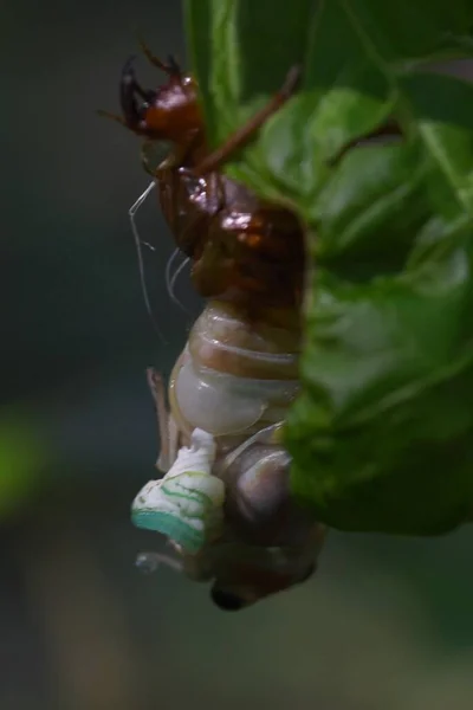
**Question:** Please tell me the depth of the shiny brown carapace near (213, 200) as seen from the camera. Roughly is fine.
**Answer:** 13 centimeters

